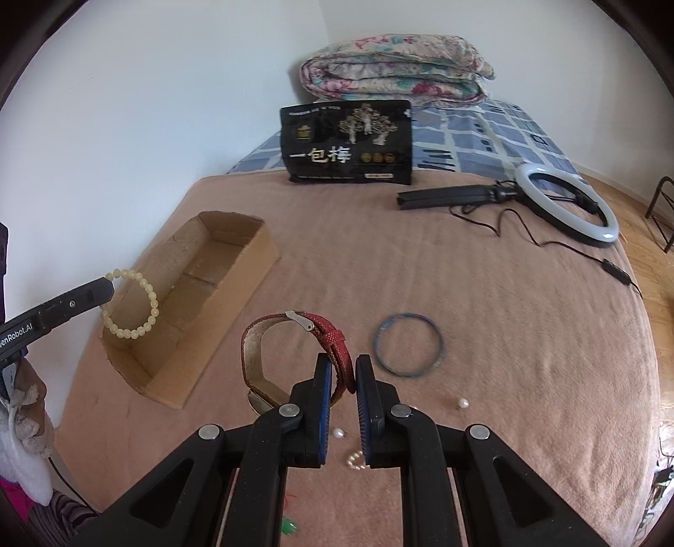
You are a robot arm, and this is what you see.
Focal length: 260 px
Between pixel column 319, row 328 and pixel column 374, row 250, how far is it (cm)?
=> About 23.3 centimetres.
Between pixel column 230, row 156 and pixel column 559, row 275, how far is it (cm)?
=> About 83.4 centimetres.
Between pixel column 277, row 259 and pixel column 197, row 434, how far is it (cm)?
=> About 30.7 centimetres.
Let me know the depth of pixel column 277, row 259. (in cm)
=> The camera is 35.2 centimetres from pixel column 277, row 259.
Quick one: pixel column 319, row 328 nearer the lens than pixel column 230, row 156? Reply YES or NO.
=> YES
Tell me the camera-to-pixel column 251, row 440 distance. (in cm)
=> Pixel column 251, row 440 sits about 6.2 centimetres away.
